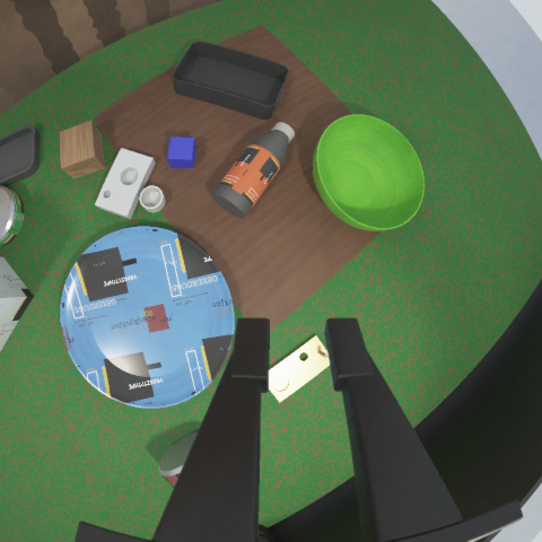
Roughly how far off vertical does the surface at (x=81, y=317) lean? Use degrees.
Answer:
68°.
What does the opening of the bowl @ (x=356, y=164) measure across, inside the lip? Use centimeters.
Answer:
15.7 centimeters.
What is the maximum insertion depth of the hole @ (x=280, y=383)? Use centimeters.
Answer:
0.5 centimeters.
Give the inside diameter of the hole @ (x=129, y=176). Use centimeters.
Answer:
2.5 centimeters.
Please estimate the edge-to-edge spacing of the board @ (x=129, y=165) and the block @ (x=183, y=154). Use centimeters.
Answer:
2.2 centimeters.
